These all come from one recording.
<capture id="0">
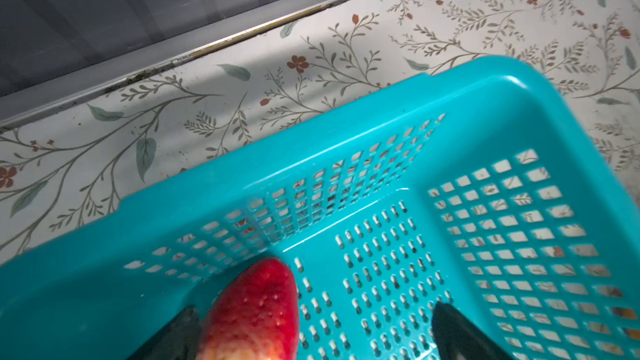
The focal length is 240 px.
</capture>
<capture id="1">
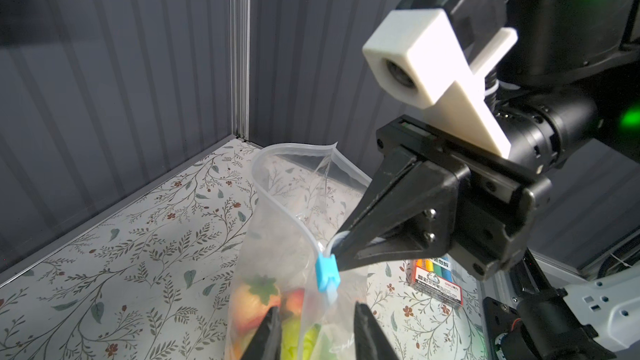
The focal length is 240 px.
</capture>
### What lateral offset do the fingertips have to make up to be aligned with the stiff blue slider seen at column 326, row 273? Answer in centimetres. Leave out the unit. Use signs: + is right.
0.6

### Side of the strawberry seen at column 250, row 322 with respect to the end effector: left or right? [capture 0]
left

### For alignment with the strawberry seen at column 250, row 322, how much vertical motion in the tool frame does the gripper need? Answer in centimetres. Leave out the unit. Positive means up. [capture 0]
-4.1

